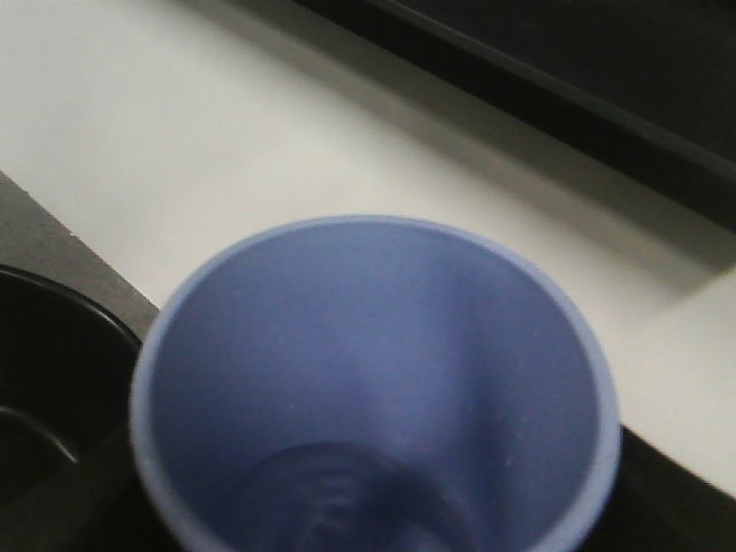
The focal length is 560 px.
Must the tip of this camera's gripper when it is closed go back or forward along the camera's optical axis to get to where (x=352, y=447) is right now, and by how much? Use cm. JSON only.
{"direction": "forward", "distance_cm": 3.5}

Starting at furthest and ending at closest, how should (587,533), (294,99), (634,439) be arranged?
(294,99)
(634,439)
(587,533)

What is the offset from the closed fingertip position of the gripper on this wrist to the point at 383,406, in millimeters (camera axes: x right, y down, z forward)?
(2, 6, 34)

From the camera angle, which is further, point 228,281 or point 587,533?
point 228,281

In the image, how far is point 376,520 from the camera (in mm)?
142

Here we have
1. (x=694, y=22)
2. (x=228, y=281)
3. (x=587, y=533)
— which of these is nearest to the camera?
(x=587, y=533)

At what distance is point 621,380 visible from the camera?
333 millimetres

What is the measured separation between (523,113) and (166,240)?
345 mm

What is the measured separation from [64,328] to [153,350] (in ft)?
0.725

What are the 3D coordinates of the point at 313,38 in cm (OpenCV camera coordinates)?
(-3.6, -15.7, 39.8)

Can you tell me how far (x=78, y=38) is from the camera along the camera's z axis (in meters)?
0.515

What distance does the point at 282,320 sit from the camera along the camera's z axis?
0.432 feet

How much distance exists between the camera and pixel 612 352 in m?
0.333

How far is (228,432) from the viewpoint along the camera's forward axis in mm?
119

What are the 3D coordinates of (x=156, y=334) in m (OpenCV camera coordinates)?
(-0.036, 0.012, 0.098)

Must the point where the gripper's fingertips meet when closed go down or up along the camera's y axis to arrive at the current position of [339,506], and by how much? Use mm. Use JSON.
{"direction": "down", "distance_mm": 29}

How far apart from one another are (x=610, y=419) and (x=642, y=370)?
0.874 ft

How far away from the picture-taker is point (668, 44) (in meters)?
0.266

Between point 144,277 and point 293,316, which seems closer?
point 293,316

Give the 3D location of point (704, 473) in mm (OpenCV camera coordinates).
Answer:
(190, 118, 320)

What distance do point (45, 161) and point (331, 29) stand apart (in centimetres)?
34.9

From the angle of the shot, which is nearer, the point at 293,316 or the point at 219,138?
the point at 293,316

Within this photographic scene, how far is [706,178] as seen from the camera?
24.2cm

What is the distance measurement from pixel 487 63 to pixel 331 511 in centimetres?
22.1

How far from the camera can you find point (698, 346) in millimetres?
310

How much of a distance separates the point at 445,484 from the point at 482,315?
0.052m

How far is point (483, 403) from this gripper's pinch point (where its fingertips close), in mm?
27
